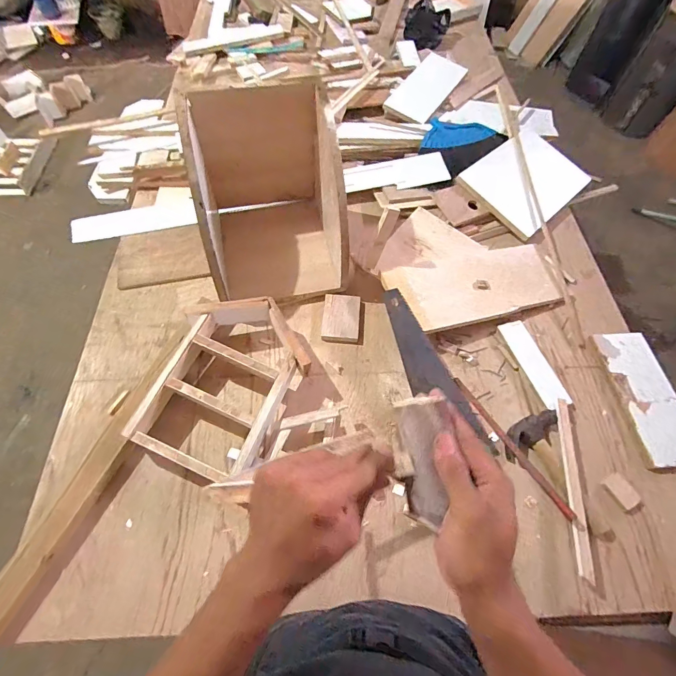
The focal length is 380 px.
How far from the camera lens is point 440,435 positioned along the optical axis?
0.313 m

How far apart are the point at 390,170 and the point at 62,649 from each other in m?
1.721

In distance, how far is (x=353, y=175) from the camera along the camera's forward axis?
3.516 ft

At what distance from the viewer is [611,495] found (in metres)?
0.673

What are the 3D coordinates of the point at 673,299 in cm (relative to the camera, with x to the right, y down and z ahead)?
(163.8, -18.6, 185.2)

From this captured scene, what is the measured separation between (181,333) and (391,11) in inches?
65.85

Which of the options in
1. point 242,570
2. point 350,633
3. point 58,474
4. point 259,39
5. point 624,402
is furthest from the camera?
point 259,39

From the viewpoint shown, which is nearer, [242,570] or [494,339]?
[242,570]

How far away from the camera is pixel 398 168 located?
3.553ft

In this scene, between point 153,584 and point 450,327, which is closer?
point 153,584

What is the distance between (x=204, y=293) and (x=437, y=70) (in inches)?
45.18

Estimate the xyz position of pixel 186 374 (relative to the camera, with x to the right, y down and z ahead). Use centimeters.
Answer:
(-31.0, 7.4, 77.7)

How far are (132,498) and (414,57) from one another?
1.577 meters

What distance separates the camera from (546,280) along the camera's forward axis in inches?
35.20

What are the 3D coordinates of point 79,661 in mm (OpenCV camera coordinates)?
(-774, 968, 1136)

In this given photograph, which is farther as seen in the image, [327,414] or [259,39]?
[259,39]

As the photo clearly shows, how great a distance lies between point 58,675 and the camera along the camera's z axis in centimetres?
111.8

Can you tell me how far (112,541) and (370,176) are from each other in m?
1.022

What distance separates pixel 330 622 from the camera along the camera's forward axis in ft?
1.489

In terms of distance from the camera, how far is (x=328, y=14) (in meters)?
1.537

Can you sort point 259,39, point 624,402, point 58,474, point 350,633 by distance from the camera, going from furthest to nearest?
point 259,39
point 624,402
point 58,474
point 350,633

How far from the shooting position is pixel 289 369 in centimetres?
71.4

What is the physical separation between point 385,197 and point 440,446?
34.50 inches
